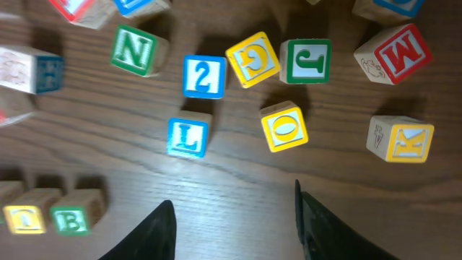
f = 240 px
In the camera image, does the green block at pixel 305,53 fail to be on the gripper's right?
No.
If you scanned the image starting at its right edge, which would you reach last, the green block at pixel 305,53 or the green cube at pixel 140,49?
The green cube.
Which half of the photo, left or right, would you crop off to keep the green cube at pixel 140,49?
Right.
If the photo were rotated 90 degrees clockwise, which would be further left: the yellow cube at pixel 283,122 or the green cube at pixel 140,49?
The yellow cube.
